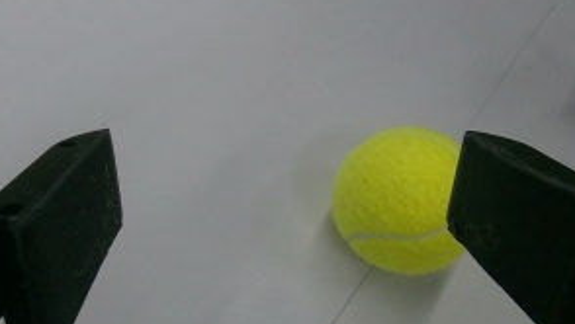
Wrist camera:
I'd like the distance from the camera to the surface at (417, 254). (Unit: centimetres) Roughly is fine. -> Approximately 17 cm.
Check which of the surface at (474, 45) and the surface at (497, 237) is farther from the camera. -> The surface at (474, 45).
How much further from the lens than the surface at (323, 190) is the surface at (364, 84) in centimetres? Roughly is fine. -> Approximately 5 cm.
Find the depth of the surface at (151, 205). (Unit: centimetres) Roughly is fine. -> Approximately 21 cm.
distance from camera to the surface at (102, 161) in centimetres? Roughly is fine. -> Approximately 9 cm.
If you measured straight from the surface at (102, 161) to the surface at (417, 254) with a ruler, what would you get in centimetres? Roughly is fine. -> Approximately 13 cm.
